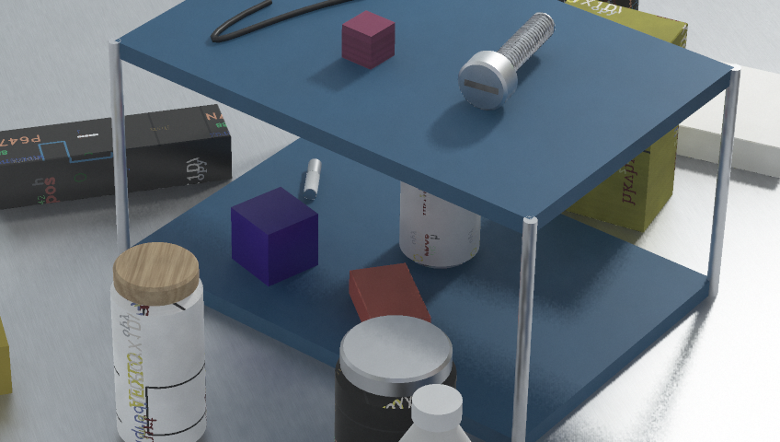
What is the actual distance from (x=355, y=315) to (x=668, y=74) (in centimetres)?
28.7

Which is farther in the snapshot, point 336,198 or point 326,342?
point 336,198

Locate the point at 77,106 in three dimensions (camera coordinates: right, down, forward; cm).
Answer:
(-25.7, -9.4, 222.7)

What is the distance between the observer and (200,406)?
1842 millimetres

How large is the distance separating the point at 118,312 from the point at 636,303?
1.342 ft

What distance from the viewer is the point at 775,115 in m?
2.179

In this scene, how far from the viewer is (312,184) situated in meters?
2.091

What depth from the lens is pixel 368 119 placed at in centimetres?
184.5

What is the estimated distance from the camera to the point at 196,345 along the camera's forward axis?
1811 mm

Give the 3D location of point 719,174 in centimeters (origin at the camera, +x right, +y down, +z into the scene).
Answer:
(23.9, -3.4, 195.8)

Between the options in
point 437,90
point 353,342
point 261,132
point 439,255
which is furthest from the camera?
point 261,132

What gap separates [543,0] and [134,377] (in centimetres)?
42.7

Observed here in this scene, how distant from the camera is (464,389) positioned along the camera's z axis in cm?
189.4

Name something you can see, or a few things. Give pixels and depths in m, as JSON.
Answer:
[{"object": "battery", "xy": [312, 179], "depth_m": 2.097}]

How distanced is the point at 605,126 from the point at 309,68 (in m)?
0.216

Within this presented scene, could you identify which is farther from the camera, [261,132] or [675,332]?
[261,132]

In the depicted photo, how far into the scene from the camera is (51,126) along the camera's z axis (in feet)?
6.964

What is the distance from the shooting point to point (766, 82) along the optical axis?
2222 millimetres
